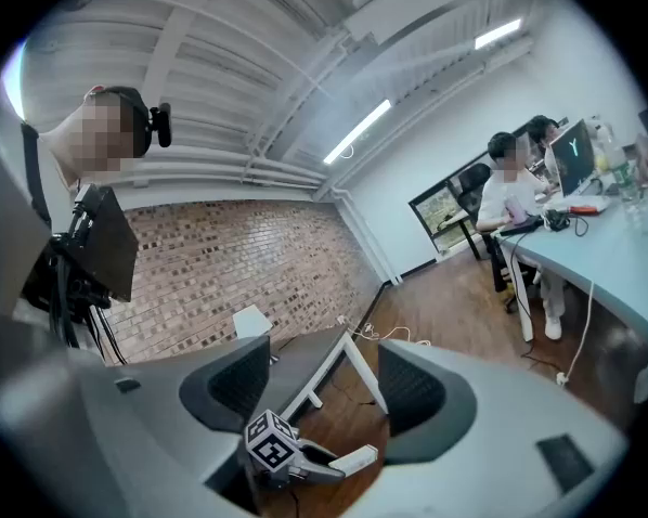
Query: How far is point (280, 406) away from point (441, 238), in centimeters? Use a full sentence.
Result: The 3D distance between point (280, 406) and point (441, 238) comes to 357.7 centimeters.
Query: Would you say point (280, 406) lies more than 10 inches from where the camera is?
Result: Yep.
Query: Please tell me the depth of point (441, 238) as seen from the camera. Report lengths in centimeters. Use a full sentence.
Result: Point (441, 238) appears at a camera distance of 284.9 centimeters.
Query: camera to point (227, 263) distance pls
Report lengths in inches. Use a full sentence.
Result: From the viewpoint of this photo, point (227, 263) is 55.8 inches away.
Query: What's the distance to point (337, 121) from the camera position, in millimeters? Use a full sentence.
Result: In this image, the depth of point (337, 121) is roughly 2141 millimeters.
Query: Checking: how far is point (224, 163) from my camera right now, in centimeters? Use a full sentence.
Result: The estimated depth of point (224, 163) from the camera is 151.1 centimeters.
